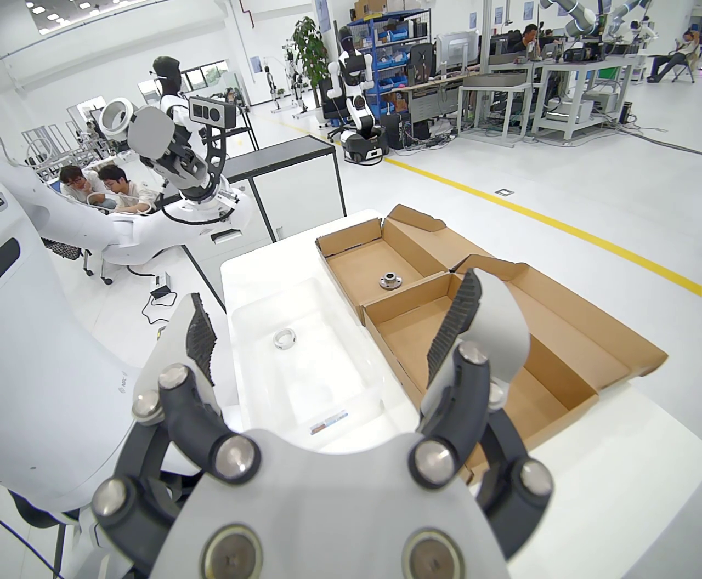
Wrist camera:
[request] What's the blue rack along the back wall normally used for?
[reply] Storing parts and supplies
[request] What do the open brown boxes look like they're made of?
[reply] Cardboard
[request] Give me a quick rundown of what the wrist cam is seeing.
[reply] The gripper is open over a white table that holds a white plastic bin and open boxes, with a few small items inside them. Another robot arm is on the left. Behind it is a bright lab with more robots, workbenches, a plant and a few people.
[request] Compared with the surface at (474, 62), is the point at pixel (328, 423) closer to the camera? (Y/N)
[reply] Y.
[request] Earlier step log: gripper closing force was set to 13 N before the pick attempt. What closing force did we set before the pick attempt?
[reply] 13 N
